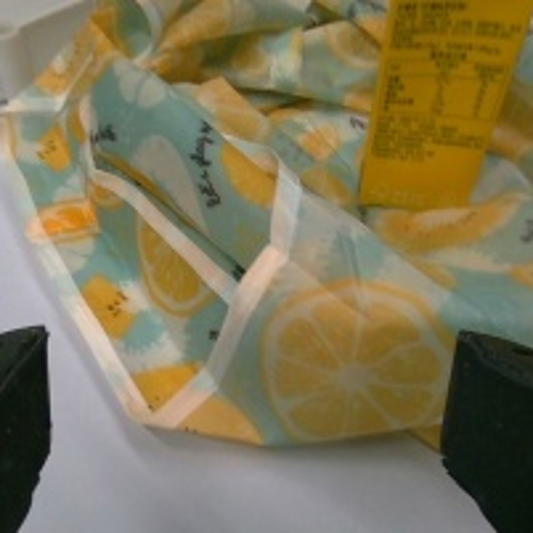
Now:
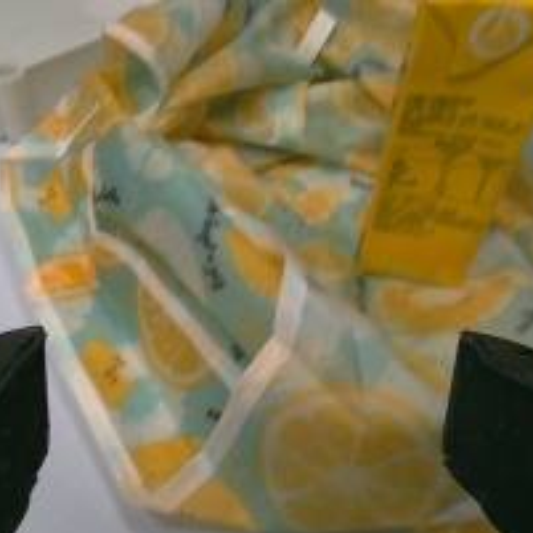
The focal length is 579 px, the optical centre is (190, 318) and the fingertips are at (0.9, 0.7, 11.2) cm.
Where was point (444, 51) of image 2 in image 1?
out of view
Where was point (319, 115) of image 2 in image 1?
[315, 57]
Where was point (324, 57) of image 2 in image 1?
[319, 2]
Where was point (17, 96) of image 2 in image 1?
[13, 54]
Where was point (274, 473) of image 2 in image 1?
[276, 380]
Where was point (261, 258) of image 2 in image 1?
[255, 171]
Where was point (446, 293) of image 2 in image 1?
[449, 212]
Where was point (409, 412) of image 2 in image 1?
[409, 300]
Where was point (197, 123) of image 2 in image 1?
[193, 69]
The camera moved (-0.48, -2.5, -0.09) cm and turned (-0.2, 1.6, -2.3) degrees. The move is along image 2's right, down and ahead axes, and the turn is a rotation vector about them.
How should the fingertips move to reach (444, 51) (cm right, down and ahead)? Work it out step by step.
Same point in image 1: out of view, so can't triangulate
Depth ≈ 16.5 cm
Right of the camera = (x - centre x) × depth / focal length = (444 - 190) × 16.5 / 579 = 7.2 cm
Down from the camera = (y - centre y) × depth / focal length = (51 - 318) × 16.5 / 579 = -7.6 cm
Offset = (right, down, depth) - fingertips = (7.2, -7.6, 16.5) - (0.9, 0.7, 11.2) = (6.3, -8.3, 5.3) cm
Would the fingertips close on that exact spot? no
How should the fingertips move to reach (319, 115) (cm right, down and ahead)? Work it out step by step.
Same point in image 1: (315, 57)
Lens distortion: small
With the camera's turn undone = (315, 57) rotated by (0.2, -1.6, 2.3) degrees = (309, 61)
Parallax in y = 61 - 115 = -54 px
Pixels from centre = 61 - 318 = -257 px
Depth = (focal length × move down - pixels from centre × move ahead) / parallax = (579 × (-2.5) - (-257) × (-0.09)) / (-54) = (-1447.5 - 23.13) / (-54) = -1470.63 / (-54) = 27.2 cm
Right of the camera = (x - centre x) × depth / focal length = (319 - 190) × 27.2 / 579 = 6.1 cm
Down from the camera = (y - centre y) × depth / focal length = (115 - 318) × 27.2 / 579 = -9.5 cm
Offset = (right, down, depth) - fingertips = (6.1, -9.5, 27.2) - (0.9, 0.7, 11.2) = (5.2, -10.2, 16.0) cm
Would the fingertips close on that exact spot? no
